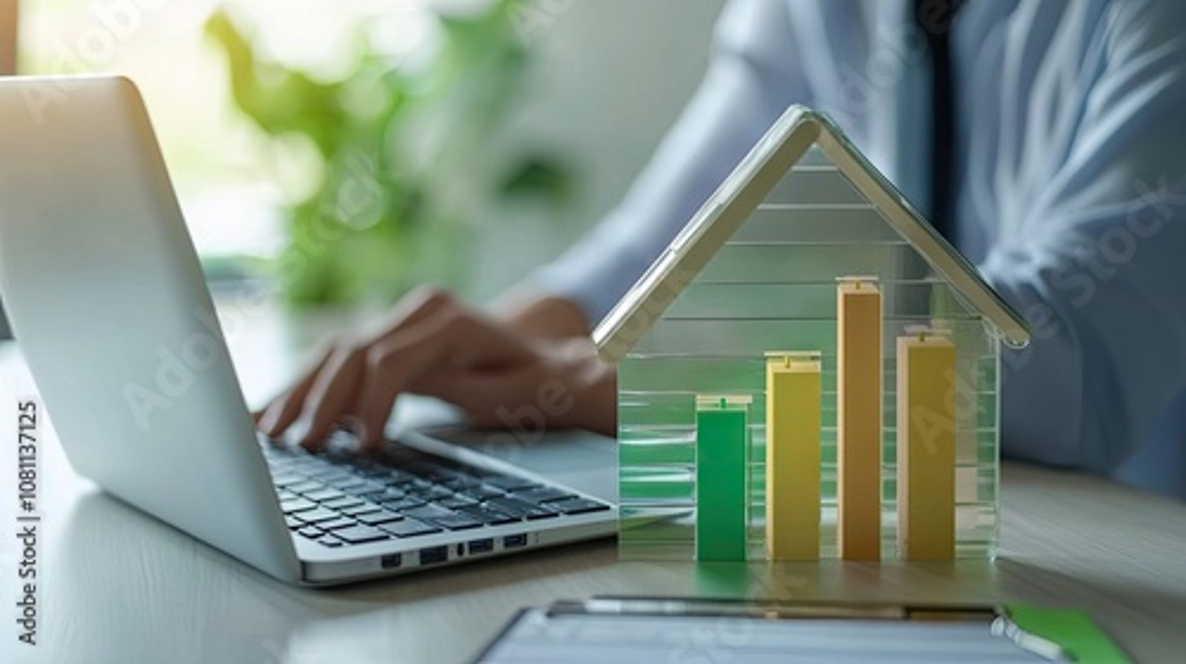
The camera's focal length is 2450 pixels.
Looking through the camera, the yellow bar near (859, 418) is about 4 ft away.
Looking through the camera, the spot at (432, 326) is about 5 ft away.
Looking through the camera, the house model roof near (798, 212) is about 4 ft away.
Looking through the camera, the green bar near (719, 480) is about 4 ft away.
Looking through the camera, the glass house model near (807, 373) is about 4 ft away.
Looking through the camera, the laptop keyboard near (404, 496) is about 4 ft away.
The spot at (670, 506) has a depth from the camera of 4 ft.
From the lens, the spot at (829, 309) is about 4 ft away.
